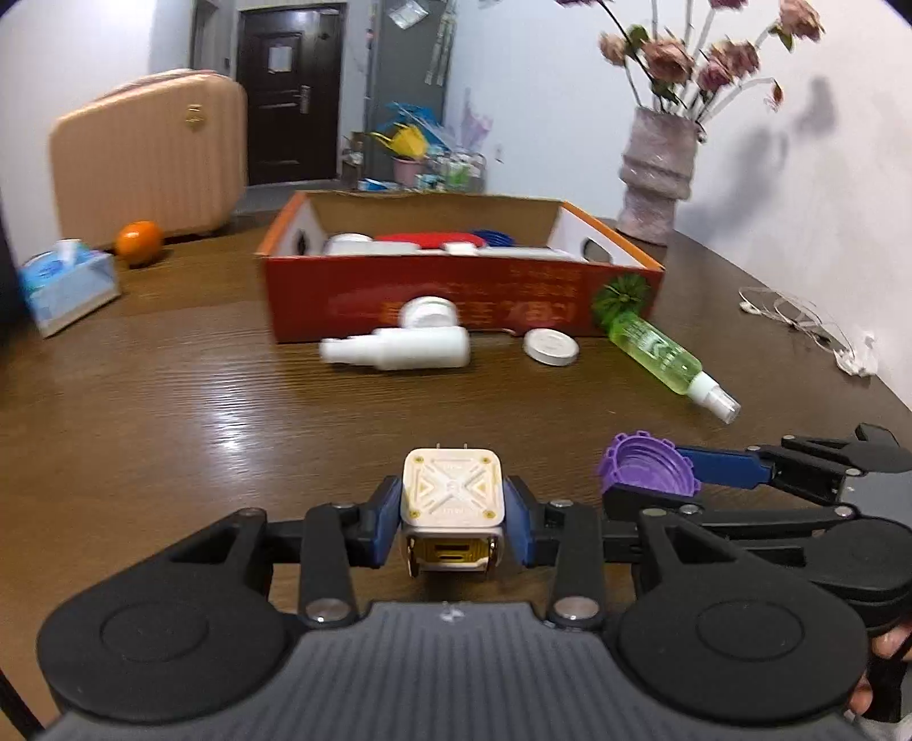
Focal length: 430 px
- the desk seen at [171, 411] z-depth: 23.4 cm.
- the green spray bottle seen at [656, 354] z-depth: 30.3 cm.
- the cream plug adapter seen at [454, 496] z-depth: 14.2 cm.
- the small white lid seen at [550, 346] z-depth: 32.1 cm.
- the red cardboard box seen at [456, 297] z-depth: 31.0 cm.
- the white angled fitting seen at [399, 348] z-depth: 27.7 cm.
